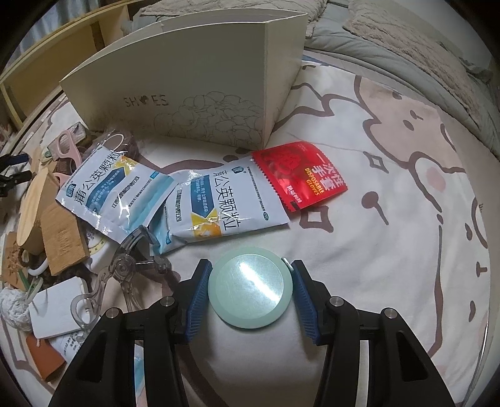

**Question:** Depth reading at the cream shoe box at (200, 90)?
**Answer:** 125 millimeters

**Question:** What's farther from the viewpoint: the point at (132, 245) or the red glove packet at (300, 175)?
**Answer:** the red glove packet at (300, 175)

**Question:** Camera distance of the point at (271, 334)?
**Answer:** 98 millimeters

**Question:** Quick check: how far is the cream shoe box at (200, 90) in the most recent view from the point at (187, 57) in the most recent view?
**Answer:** 32 millimeters

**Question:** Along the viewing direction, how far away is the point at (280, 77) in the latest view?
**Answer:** 143 millimeters

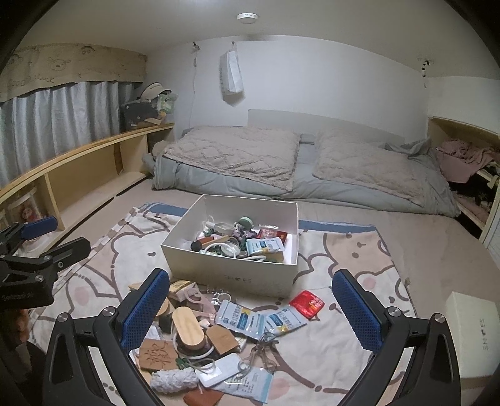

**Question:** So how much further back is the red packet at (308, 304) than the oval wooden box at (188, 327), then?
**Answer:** 99 millimeters

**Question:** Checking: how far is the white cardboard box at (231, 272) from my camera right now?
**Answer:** 400 millimeters

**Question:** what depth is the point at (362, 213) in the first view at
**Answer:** 139 millimeters

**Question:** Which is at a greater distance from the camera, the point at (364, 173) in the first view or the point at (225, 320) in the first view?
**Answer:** the point at (364, 173) in the first view

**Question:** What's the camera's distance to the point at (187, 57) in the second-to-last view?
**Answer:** 97 millimeters

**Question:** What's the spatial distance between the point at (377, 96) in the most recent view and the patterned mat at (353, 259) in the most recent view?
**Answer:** 1169 millimeters

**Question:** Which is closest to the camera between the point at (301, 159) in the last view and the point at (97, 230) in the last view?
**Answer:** the point at (97, 230) in the last view

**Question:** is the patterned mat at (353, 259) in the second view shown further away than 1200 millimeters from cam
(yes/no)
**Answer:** no

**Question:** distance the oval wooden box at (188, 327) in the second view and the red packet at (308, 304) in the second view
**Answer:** 261 millimeters

